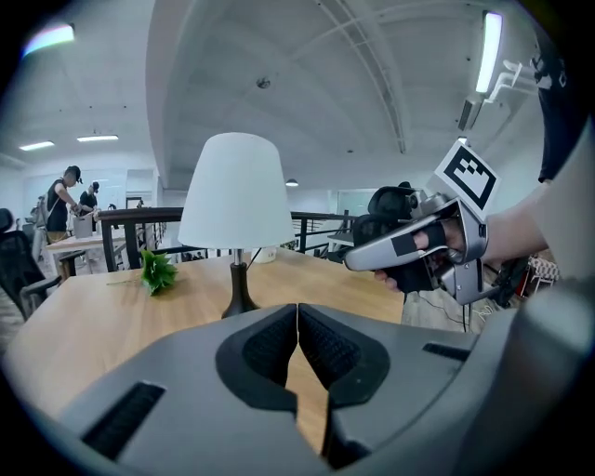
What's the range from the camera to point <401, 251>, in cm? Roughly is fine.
Maybe 13 centimetres.
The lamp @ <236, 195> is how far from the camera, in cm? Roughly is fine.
I'd say 18 centimetres.
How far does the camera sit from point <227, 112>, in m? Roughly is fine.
The depth is 2.85 metres.
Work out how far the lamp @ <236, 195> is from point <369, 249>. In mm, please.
About 177 millimetres apart.
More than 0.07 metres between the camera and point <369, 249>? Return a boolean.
True
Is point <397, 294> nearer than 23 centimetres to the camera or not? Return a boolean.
False
